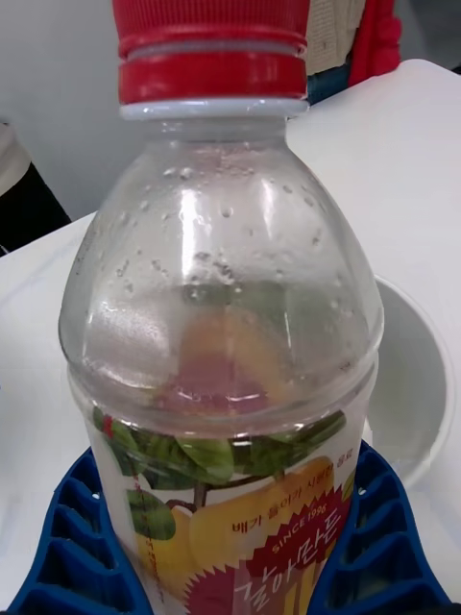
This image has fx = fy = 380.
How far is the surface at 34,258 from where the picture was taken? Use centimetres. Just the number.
73.9
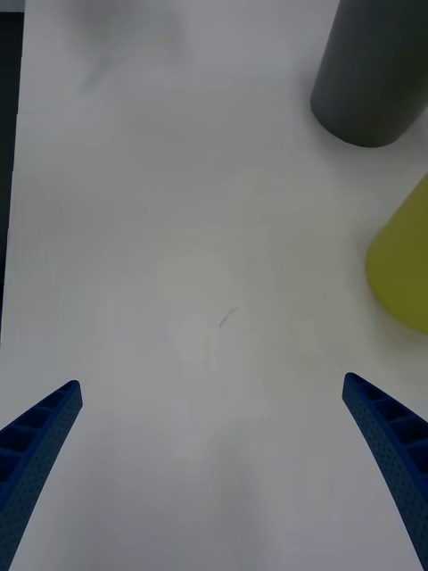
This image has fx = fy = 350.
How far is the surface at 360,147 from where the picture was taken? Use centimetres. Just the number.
51.3
